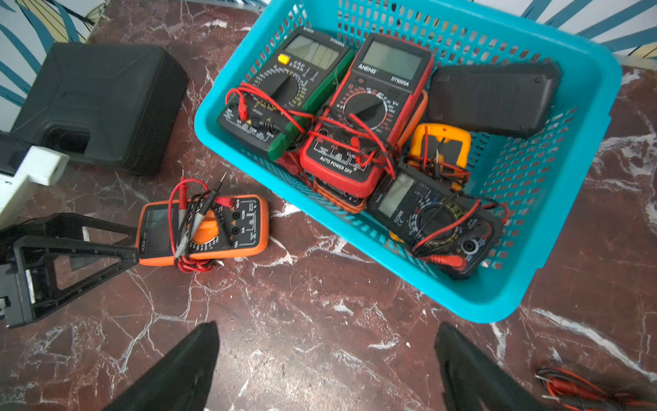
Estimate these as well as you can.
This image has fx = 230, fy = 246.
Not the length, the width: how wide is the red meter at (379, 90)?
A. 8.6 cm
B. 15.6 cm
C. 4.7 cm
A
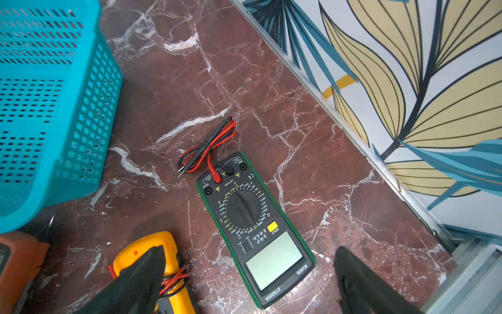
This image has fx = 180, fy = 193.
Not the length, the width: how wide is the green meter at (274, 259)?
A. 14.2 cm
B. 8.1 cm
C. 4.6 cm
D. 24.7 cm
B
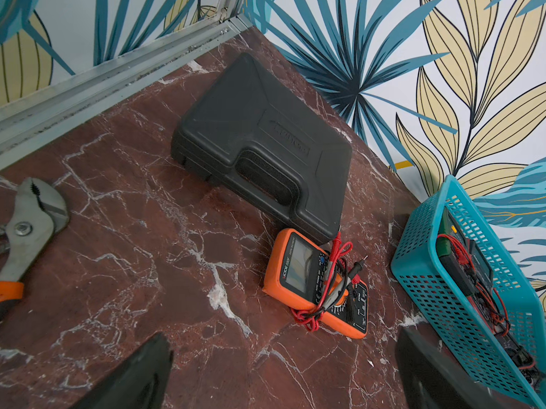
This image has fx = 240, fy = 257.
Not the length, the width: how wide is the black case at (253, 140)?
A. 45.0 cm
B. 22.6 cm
B
